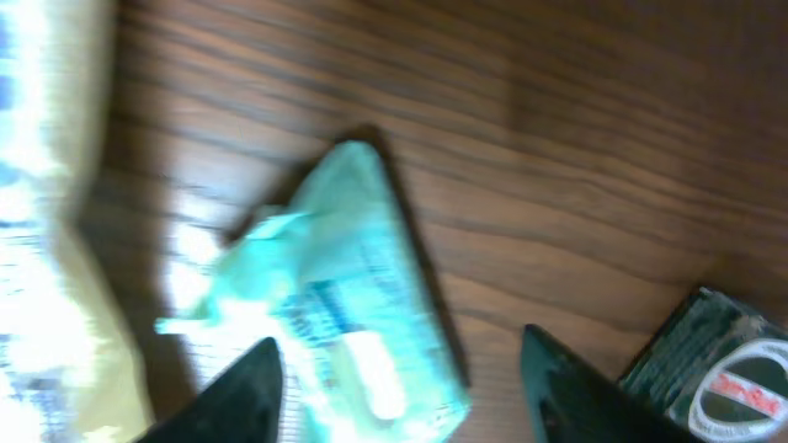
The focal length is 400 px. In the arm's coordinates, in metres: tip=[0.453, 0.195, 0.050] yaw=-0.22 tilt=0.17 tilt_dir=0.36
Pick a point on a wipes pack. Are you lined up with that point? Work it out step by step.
Wipes pack: pixel (318, 272)
Going straight down, the gripper lands at: (374, 290)
Gap right in the picture: about -0.017 m
Gap up in the picture: about 0.008 m
Picture right, in the arm's axes = (cos(yaw), sin(yaw)) = (cos(-0.22), sin(-0.22)) = (0.976, -0.218)
Picture up, in the arm's axes = (-sin(yaw), cos(yaw)) = (0.218, 0.976)
Move = gap right * picture right + gap up * picture up = -0.017 * (0.976, -0.218) + 0.008 * (0.218, 0.976) = (-0.015, 0.012) m
New position = tip + move = (0.453, 0.195) + (-0.015, 0.012) = (0.438, 0.207) m
Length of the move = sqrt((-0.015)^2 + 0.012^2) = 0.019 m
Lined up (within 0.02 m)? 0.019 < 0.02, so yes
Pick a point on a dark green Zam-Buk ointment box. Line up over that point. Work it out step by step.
Dark green Zam-Buk ointment box: pixel (707, 373)
Going straight down, the gripper lands at: (374, 290)
Gap right in the picture: about 0.143 m
Gap up in the picture: about -0.055 m
Picture right, in the arm's axes = (cos(yaw), sin(yaw)) = (cos(-0.22), sin(-0.22)) = (0.976, -0.218)
Picture up, in the arm's axes = (-sin(yaw), cos(yaw)) = (0.218, 0.976)
Move = gap right * picture right + gap up * picture up = 0.143 * (0.976, -0.218) + (-0.055) * (0.218, 0.976) = (0.128, -0.085) m
New position = tip + move = (0.453, 0.195) + (0.128, -0.085) = (0.581, 0.110) m
Length of the move = sqrt(0.128^2 + (-0.085)^2) = 0.154 m
Lined up already (within 0.02 m)? 0.154 >= 0.02, so no
